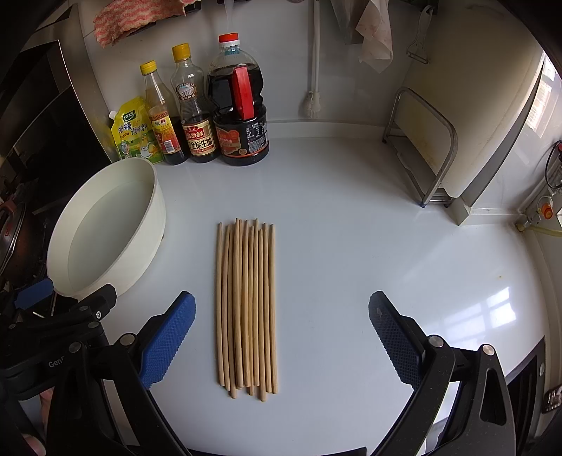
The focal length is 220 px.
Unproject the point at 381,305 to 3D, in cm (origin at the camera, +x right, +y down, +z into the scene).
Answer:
(4.8, 3.2, 9.2)

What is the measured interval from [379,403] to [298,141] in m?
0.510

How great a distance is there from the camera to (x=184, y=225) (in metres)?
0.339

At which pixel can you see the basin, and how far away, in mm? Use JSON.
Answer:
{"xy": [109, 228], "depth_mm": 313}

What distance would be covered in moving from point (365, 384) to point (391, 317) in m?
0.201

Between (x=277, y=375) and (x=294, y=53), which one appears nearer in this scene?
(x=277, y=375)

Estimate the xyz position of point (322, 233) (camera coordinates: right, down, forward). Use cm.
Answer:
(6.1, -0.8, 32.5)

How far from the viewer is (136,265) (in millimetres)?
254

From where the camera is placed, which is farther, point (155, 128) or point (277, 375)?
point (155, 128)

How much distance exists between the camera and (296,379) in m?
0.218

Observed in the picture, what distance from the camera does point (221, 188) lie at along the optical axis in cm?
38.0

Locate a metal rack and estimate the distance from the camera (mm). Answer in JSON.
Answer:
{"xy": [425, 147], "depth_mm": 314}

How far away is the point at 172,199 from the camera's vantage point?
0.373 meters

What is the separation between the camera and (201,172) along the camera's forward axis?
0.409 m

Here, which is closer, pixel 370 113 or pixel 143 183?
pixel 143 183

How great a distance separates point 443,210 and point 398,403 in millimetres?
362

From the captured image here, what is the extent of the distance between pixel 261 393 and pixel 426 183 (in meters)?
0.453

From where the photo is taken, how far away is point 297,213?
1.134 ft

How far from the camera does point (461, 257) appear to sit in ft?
0.963
